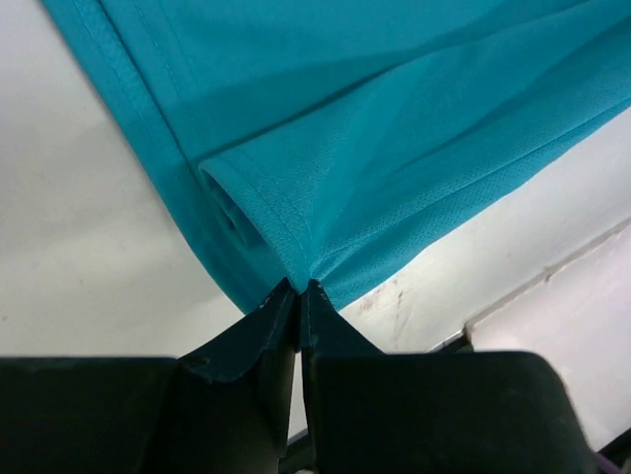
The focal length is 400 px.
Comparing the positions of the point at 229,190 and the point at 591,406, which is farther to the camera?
the point at 591,406

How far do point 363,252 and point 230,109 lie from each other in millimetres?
93

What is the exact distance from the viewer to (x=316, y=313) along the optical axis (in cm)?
10.4

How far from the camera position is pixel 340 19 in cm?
17.2

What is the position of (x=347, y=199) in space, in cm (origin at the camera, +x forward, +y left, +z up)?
(19.3, -1.5, 1.8)

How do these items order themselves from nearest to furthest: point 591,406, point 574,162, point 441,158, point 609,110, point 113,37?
point 113,37
point 441,158
point 609,110
point 574,162
point 591,406

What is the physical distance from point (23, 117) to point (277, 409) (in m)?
0.14

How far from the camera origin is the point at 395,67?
7.60 inches

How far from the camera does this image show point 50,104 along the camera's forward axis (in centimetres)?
14.4

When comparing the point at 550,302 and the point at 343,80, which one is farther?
the point at 550,302

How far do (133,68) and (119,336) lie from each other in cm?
12.9

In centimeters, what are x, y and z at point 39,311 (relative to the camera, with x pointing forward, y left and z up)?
(17.7, 12.4, -3.4)

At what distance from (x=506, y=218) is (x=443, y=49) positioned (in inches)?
5.66

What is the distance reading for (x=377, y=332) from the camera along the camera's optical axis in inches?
11.48

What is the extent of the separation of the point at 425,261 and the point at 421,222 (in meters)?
0.07

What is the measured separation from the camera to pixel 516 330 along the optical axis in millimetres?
373

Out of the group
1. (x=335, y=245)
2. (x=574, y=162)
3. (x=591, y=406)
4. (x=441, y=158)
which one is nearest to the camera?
(x=335, y=245)

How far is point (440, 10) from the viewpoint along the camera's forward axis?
0.626 feet

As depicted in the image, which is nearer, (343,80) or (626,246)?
(343,80)

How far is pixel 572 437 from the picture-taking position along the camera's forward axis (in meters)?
0.03

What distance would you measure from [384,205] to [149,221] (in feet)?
0.36

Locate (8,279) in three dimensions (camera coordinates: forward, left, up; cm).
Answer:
(16.5, 12.9, -1.8)

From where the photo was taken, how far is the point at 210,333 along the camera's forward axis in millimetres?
225
